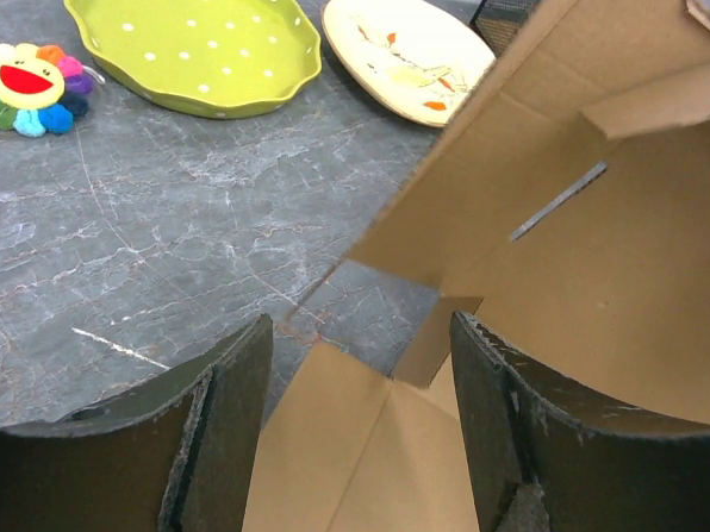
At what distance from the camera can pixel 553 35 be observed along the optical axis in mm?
166

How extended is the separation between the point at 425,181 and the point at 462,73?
13.27 inches

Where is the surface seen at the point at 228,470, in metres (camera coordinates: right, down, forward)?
(-0.028, 0.045, 0.102)

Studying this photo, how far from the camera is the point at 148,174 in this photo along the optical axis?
0.318 metres

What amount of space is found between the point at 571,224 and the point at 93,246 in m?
0.266

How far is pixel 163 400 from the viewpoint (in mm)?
83

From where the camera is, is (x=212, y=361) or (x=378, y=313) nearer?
(x=212, y=361)

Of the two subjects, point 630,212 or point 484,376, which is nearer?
point 484,376

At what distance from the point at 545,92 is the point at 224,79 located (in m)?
0.274

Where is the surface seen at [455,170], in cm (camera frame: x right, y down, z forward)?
(4.5, -4.3, 20.9)

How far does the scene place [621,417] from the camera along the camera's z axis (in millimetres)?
69

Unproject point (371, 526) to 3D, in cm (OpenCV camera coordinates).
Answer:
(0.9, 13.9, 24.7)

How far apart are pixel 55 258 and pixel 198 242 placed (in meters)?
0.079

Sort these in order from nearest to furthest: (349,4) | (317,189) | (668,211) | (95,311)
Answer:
(668,211) < (95,311) < (317,189) < (349,4)

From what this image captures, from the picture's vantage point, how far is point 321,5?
1.611 feet

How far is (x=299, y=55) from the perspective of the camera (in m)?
0.417

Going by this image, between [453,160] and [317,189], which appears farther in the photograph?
[317,189]

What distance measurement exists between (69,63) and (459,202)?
283 mm

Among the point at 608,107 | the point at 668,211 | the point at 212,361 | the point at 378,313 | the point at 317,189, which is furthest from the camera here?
the point at 317,189

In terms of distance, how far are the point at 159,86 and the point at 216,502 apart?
332 mm

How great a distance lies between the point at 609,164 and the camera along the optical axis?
7.84 inches

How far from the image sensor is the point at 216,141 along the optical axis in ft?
1.154

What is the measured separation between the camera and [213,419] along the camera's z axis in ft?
0.304
